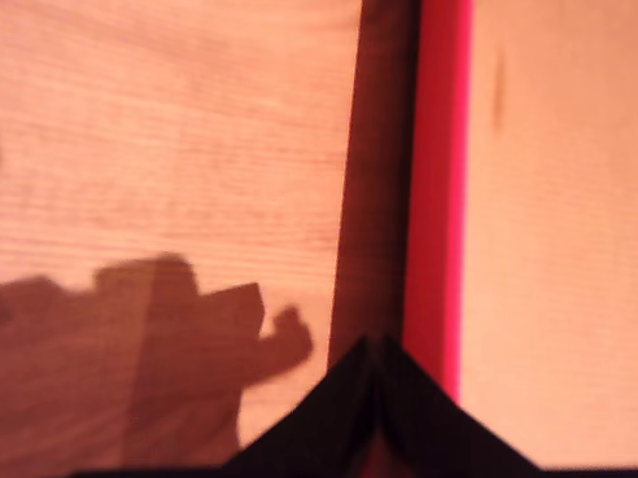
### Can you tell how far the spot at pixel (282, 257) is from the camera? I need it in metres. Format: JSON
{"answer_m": 0.208}

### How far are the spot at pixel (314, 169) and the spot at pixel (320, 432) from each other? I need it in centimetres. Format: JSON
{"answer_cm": 14.5}

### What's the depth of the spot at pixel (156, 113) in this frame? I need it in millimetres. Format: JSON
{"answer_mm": 189}

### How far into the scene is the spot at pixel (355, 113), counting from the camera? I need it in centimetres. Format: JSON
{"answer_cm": 23.9}

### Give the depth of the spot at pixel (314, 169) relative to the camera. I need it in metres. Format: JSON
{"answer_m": 0.223}

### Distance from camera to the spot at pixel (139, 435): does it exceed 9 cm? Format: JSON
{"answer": true}

